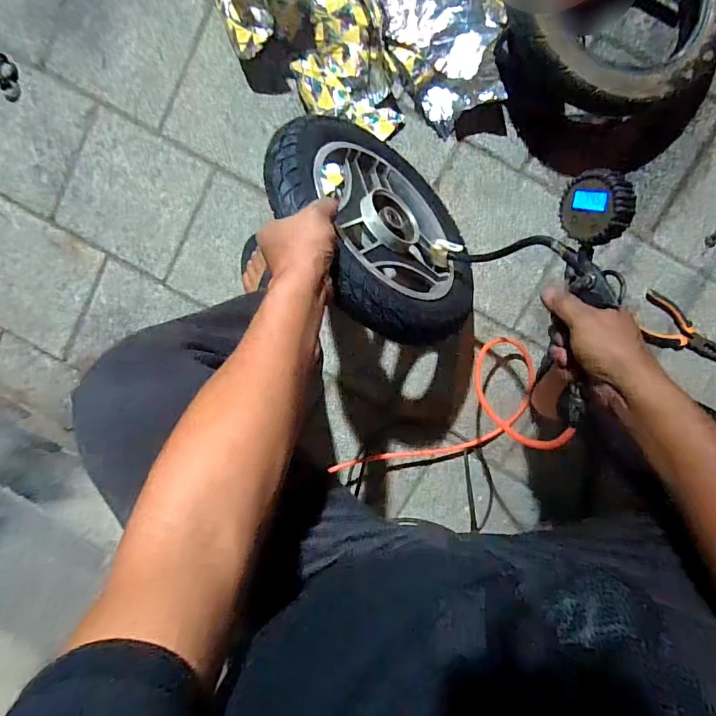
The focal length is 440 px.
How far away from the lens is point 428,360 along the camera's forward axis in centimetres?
82.8

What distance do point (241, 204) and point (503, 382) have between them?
0.598m

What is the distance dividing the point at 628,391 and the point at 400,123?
0.587 meters

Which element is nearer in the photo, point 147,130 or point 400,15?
point 400,15

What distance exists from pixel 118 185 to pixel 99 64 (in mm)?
217

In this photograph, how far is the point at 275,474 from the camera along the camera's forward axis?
35.0 cm

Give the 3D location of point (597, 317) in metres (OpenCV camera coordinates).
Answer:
(0.232, -0.039, 0.398)

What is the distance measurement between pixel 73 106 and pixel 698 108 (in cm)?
111.2

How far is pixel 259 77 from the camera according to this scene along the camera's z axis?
75.4 centimetres

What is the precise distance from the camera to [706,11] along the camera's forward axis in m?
0.549

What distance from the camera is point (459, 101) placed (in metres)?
0.687

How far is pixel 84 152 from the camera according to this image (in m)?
0.838

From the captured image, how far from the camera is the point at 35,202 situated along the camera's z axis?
0.881 m

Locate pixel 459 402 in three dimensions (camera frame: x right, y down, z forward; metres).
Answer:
(0.201, 0.084, 0.836)

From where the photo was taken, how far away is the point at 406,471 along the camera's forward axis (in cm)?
88.1

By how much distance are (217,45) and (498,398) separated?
81.7cm

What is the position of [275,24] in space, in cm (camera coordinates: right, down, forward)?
(-13.7, -56.6, 70.3)

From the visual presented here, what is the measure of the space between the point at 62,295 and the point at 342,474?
663mm

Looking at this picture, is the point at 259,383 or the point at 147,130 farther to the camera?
the point at 147,130

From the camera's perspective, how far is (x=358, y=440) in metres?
0.895

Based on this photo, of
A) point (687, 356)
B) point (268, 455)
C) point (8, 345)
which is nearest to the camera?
point (268, 455)

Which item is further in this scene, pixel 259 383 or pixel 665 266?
pixel 665 266

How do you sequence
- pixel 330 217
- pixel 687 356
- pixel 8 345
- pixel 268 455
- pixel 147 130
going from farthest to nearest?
1. pixel 8 345
2. pixel 147 130
3. pixel 687 356
4. pixel 330 217
5. pixel 268 455
